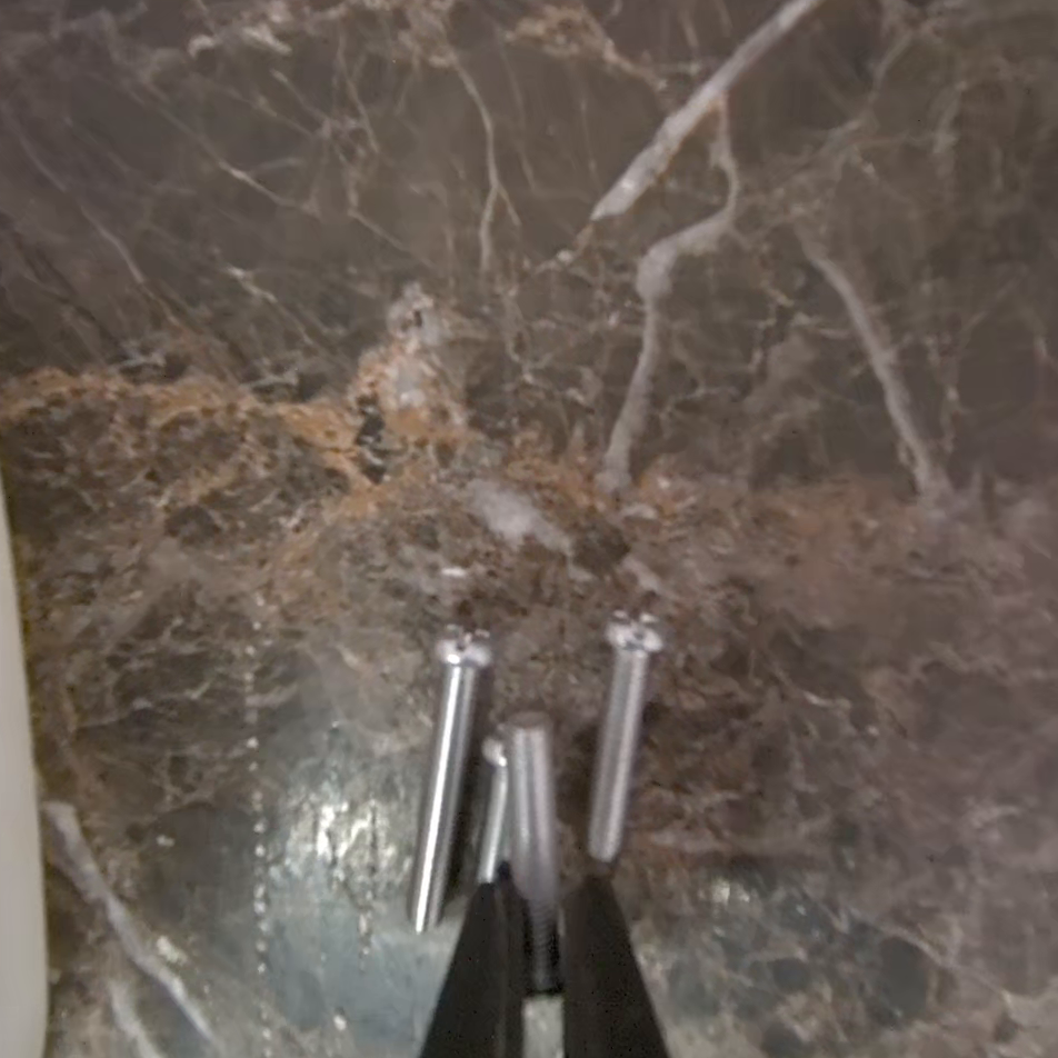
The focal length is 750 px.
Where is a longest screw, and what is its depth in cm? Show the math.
Location: (463, 649)
Opposite edges: (435, 923), (466, 632)
Size in the image = √((466 - 435)² + (923 - 632)²) = 293 px
Physical size ≈ 4.1 cm
Depth = focal length · physical size / size in the image = 750 · 4.1 / 293 = 10.5 cm
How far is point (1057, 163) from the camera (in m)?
0.099
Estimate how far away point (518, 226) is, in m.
0.104
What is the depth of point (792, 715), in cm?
10.8
